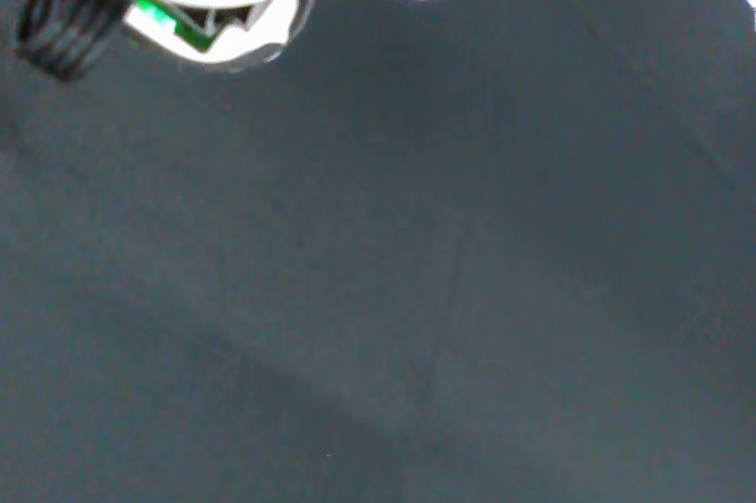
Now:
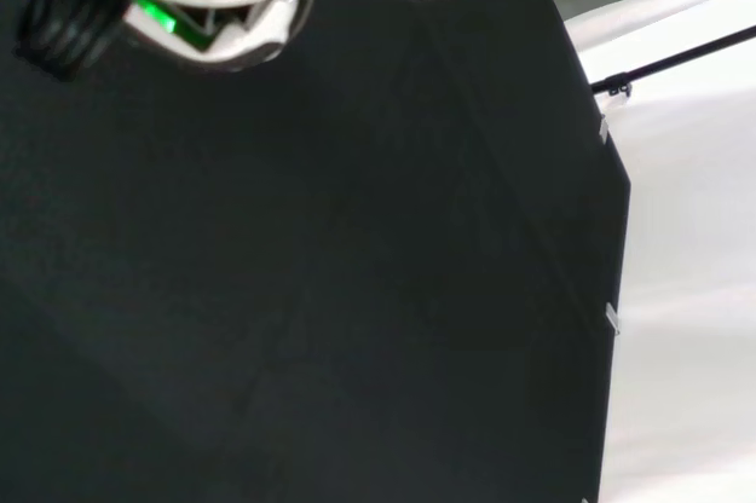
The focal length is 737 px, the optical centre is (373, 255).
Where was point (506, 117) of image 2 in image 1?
[645, 35]
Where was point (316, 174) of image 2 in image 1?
[452, 139]
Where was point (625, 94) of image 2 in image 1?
out of view
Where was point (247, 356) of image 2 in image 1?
[421, 335]
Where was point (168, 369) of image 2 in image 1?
[346, 360]
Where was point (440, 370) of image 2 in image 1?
[629, 318]
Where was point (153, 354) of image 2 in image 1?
[328, 348]
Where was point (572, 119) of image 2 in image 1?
[721, 20]
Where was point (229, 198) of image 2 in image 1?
[370, 181]
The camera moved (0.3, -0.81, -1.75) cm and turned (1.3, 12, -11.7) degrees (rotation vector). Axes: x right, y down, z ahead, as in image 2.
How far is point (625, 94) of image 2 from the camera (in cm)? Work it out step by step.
In image 1: out of view, so can't triangulate
Depth by eye ≈ 122.3 cm
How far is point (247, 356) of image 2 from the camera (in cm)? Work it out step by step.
In image 1: (421, 335)
Lens distortion: small
Without the rotation = (421, 335) rotated by (-1.3, -12, 11.7) degrees = (248, 345)
Shift in y = 345 - 356 = -11 px
Pixels from centre = 345 - 255 = 90 px
Depth = (focal length * move down - pixels from centre * move ahead) / shift = (737 * (-0.81) - 90 * (-1.75)) / (-11) = (-596.97 - (-157.5)) / (-11) = -439.47 / (-11) = 40.0 cm
